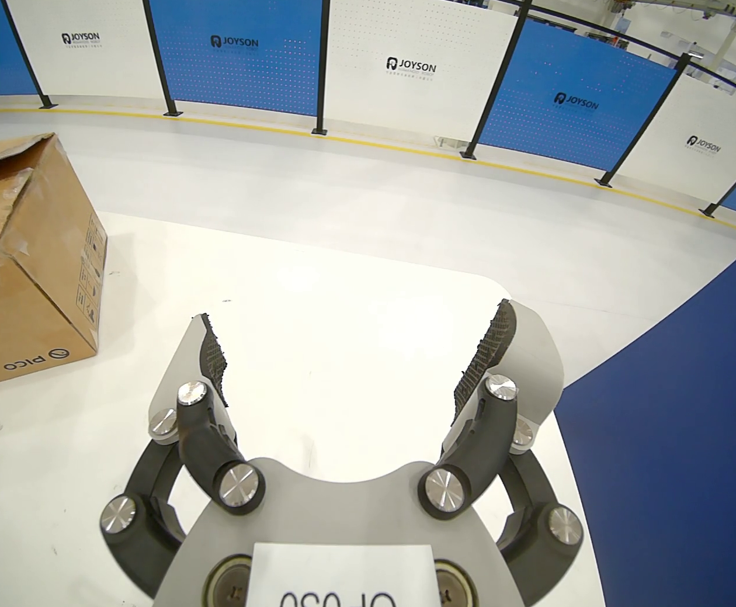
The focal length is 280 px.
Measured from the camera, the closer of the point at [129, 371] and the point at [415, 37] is the point at [129, 371].
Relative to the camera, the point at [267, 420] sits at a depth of 11 in.
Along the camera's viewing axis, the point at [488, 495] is 11 in out.
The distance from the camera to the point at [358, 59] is 83 in.
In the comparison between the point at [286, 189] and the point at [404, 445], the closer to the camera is the point at [404, 445].
